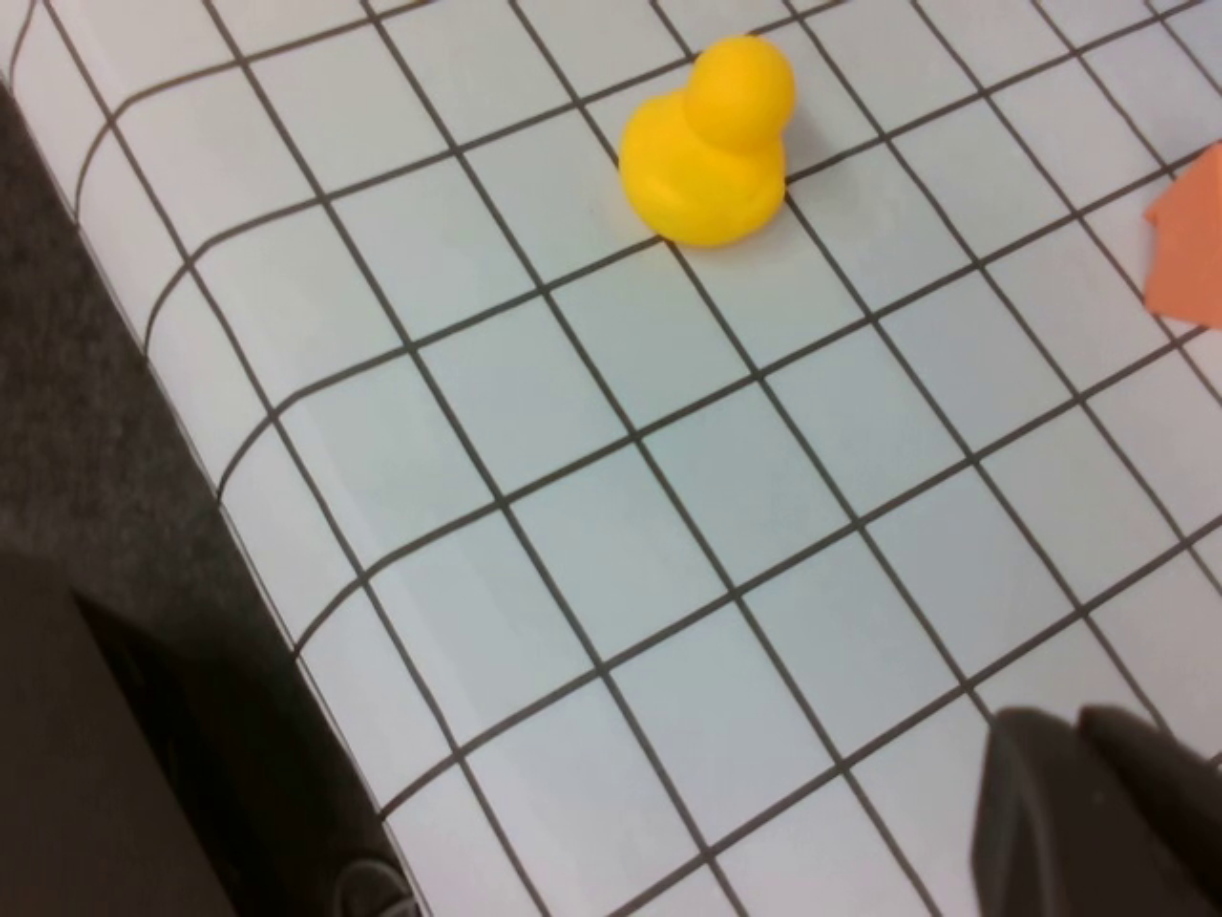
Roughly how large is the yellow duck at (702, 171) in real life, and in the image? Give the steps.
True size ≈ 5.1 cm
Endpoints: (694, 243), (718, 42)
Size in pixels = √((718 − 694)² + (243 − 42)²) = 202 px
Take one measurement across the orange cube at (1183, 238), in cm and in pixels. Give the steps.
True size ≈ 4.0 cm
Endpoints: (1183, 172), (1183, 319)
Size in pixels = 319 − 172 = 147 px
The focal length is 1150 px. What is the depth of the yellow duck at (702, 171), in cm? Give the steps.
Depth = focal length × true size ÷ size in pixels = 1150 × 5.1 ÷ 202 = 29.0 cm
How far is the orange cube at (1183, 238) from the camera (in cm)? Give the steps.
Depth = focal length × true size ÷ size in pixels = 1150 × 4.0 ÷ 147 = 31.3 cm
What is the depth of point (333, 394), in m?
0.291
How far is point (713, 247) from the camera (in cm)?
32.3
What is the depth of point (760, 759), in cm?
26.8
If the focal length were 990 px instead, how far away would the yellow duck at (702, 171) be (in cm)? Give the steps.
Depth = focal length × true size ÷ size in pixels = 990 × 5.1 ÷ 202 = 25.0 cm
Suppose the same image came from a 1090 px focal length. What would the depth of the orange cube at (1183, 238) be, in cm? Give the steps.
Depth = focal length × true size ÷ size in pixels = 1090 × 4.0 ÷ 147 = 29.7 cm
